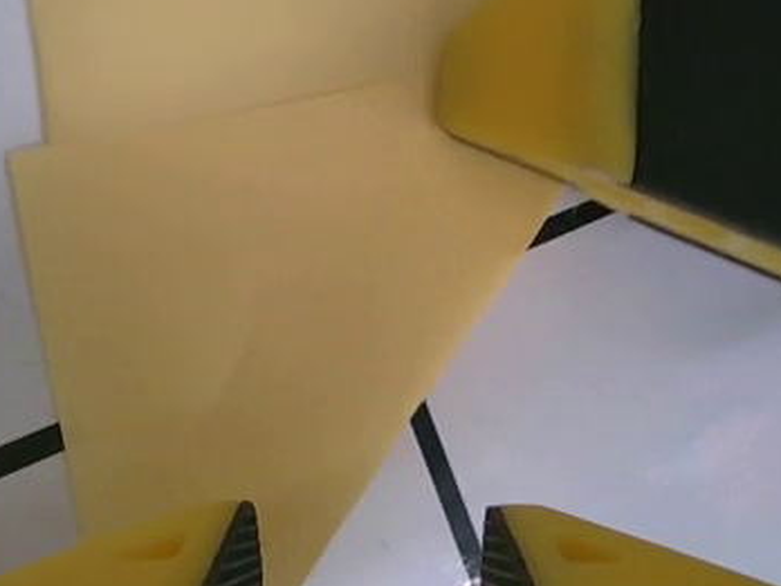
<question>Depth reading at the paper at (261, 284)?
[a] 0.503 metres
[b] 0.262 metres
[c] 0.965 metres
[d] 0.137 metres</question>
<answer>[d]</answer>
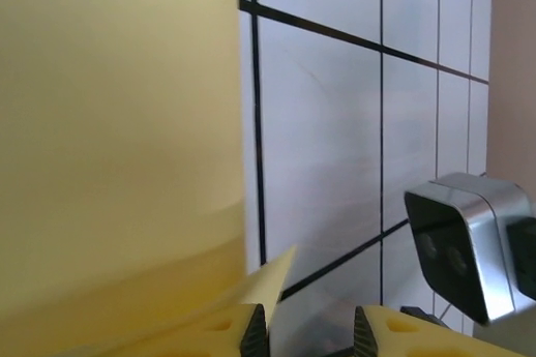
<question>Depth reading at the yellow paper at (110, 181)?
[a] 0.027 metres
[b] 0.094 metres
[c] 0.041 metres
[d] 0.062 metres</question>
<answer>[b]</answer>
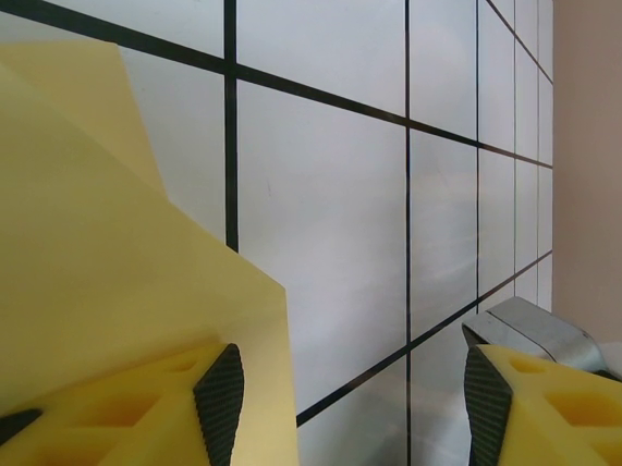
<question>Depth reading at the yellow paper at (114, 281)?
[a] 0.050 metres
[b] 0.133 metres
[c] 0.081 metres</question>
<answer>[c]</answer>
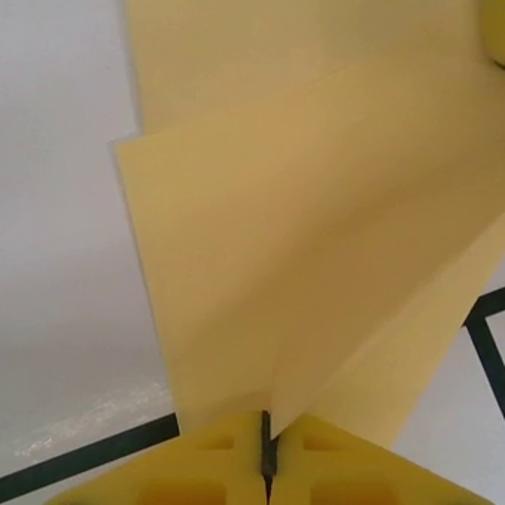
<question>Depth reading at the paper at (334, 176)?
[a] 0.072 metres
[b] 0.111 metres</question>
<answer>[b]</answer>
